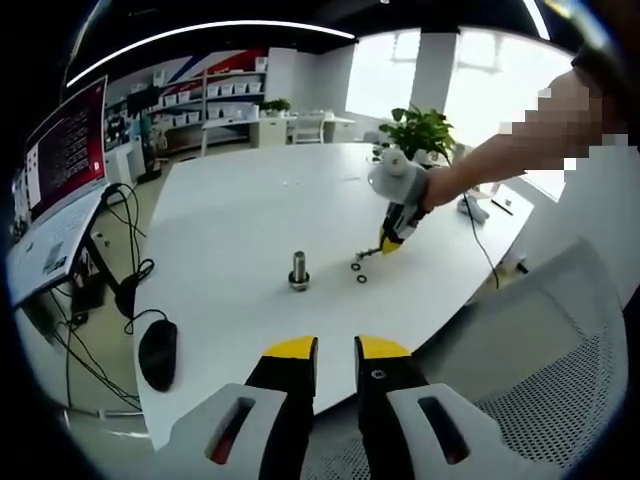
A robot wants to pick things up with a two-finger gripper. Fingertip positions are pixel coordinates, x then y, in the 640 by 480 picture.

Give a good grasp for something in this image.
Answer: [[285, 277], [310, 259]]

